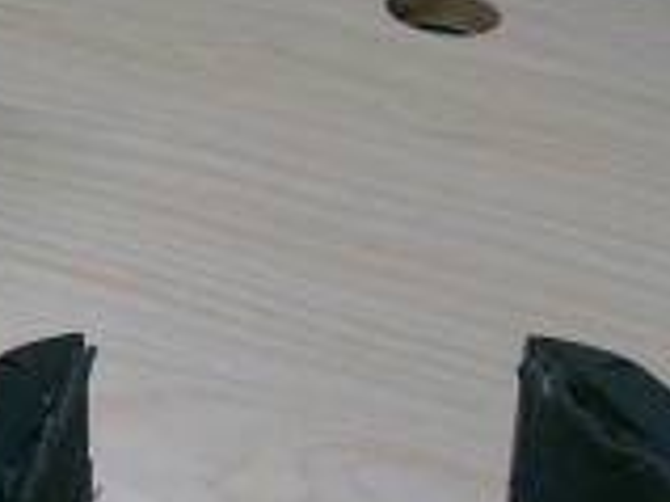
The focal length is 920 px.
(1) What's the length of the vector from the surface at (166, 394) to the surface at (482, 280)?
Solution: 10.2 centimetres
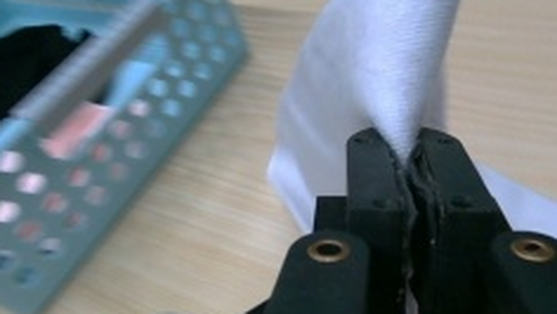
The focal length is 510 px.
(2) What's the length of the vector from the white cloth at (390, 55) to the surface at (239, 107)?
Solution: 21.3 centimetres
